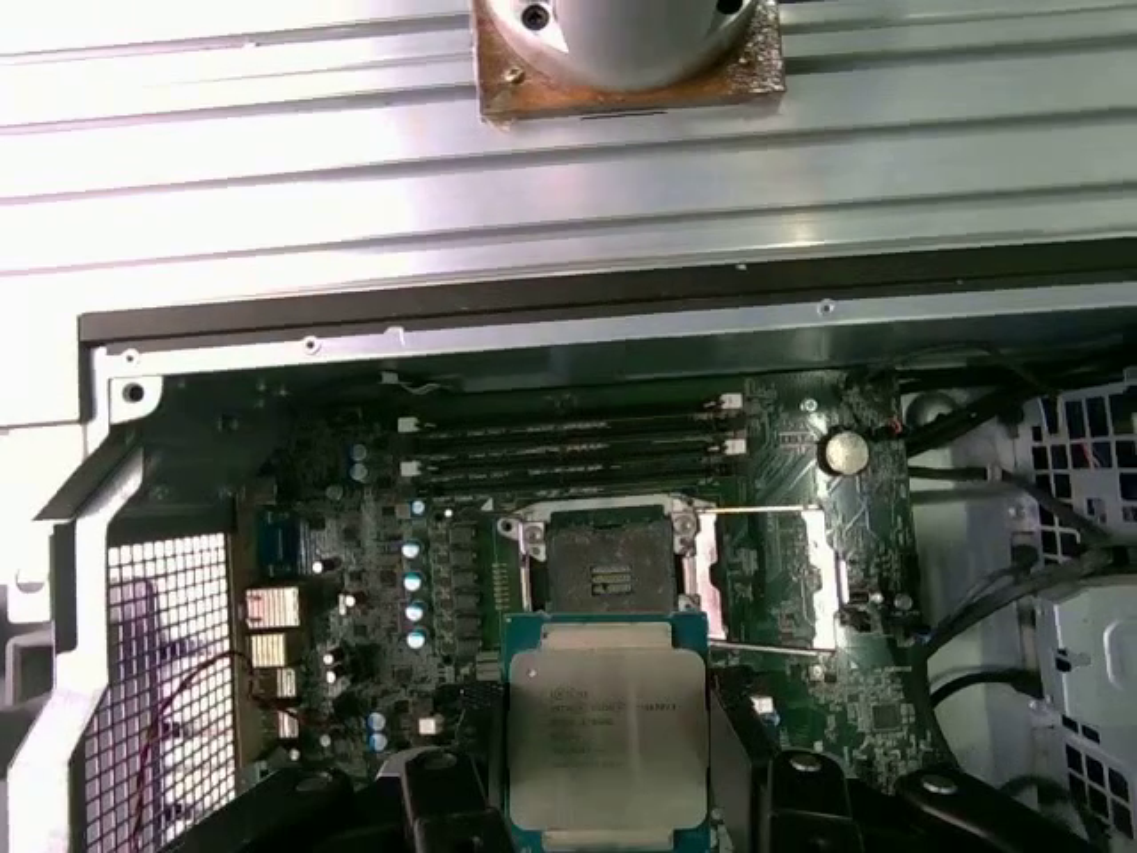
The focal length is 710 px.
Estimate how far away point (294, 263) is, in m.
0.36
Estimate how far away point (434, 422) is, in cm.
33.4
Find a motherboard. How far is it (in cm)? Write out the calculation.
Position in the image: (429, 514)
Edges: (245, 600), (918, 577)
Size in the image = sqrt((918 - 245)**2 + (600 - 577)**2) = 673 px
Actual size ~ 30.2 cm
Distance from the camera = focal length * actual size / size in the image = 710 * 30.2 / 673 = 31.9 cm
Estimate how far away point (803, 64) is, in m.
0.37
